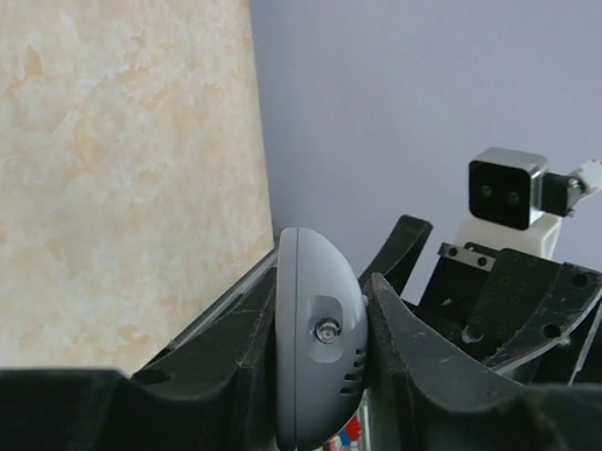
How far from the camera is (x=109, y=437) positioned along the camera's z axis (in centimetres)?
3.6

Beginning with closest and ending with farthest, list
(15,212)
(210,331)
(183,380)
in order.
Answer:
(183,380) → (210,331) → (15,212)

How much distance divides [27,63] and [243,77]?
0.380m

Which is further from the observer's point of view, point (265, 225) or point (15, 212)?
point (265, 225)

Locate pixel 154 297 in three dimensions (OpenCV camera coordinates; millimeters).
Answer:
(-144, 71, 505)

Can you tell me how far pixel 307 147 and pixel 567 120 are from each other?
39.6cm

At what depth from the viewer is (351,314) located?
0.104m

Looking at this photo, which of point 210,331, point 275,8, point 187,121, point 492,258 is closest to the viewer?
point 210,331

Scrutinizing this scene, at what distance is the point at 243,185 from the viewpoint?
27.86 inches

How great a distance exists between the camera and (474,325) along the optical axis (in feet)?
0.909

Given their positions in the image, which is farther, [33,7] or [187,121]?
[187,121]

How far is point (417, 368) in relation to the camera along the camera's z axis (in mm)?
80

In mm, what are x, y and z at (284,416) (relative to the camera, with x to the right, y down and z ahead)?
(-3, 38, 100)

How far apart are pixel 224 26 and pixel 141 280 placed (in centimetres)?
35.9

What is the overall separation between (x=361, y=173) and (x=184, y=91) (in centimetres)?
35.0

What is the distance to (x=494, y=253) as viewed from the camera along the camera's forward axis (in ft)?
0.987

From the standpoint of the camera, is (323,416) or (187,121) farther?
(187,121)

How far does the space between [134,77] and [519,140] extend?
0.547 meters

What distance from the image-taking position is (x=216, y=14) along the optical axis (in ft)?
2.072

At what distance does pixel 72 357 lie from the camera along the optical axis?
1.312 ft

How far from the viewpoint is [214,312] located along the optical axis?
24.36 inches

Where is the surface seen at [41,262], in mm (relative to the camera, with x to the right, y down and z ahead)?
(-187, 27, 371)

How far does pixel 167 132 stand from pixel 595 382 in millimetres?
436
